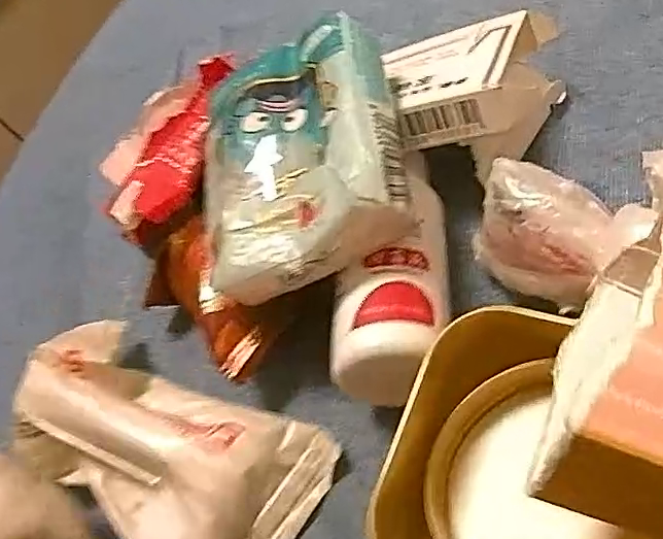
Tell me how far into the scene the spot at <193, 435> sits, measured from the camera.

~161 mm

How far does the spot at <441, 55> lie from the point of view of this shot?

~181 mm

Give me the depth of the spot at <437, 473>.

~125 mm

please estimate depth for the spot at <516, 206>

~139 mm

